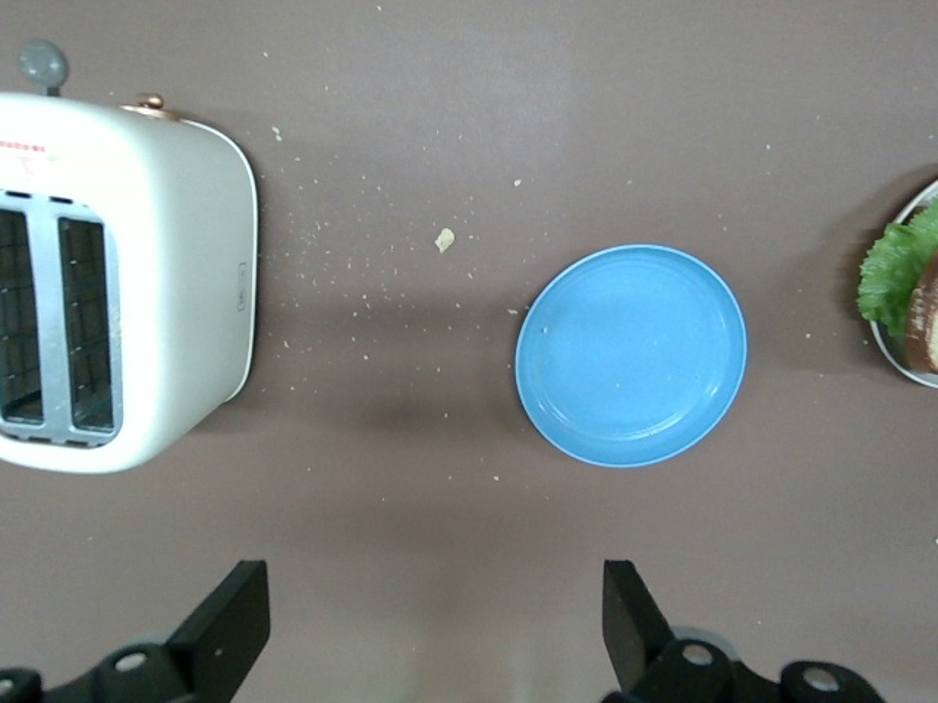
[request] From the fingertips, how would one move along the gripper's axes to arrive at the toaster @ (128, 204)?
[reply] left: 17.9cm, up: 13.3cm, forward: 15.6cm
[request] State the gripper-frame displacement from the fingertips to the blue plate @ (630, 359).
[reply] right: 14.9cm, up: 3.1cm, forward: 34.2cm
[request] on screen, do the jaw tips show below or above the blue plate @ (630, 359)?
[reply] below
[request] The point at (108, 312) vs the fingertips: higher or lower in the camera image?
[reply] higher
